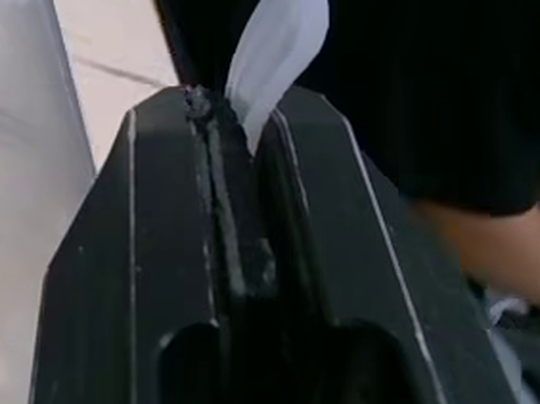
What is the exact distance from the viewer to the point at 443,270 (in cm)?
6.6

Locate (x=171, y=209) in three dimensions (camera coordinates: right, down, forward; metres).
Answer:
(-0.008, 0.001, 0.064)

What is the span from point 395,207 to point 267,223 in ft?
0.037

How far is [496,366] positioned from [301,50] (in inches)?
1.30

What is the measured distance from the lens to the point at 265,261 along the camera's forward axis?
2.56 inches

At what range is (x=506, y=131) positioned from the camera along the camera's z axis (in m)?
0.710

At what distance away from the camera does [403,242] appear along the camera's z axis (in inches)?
2.61

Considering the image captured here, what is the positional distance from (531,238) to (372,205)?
29.43 inches

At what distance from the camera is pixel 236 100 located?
7.7 centimetres

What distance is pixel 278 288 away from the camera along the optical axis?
6.4cm

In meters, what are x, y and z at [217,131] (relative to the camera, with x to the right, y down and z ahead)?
(-0.005, -0.007, 0.074)

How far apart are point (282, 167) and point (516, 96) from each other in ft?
2.214

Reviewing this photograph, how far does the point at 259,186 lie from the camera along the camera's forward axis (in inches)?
2.76

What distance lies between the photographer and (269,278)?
6.4 cm

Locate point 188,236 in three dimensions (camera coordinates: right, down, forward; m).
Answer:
(-0.007, 0.003, 0.063)

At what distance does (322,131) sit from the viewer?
0.240 feet
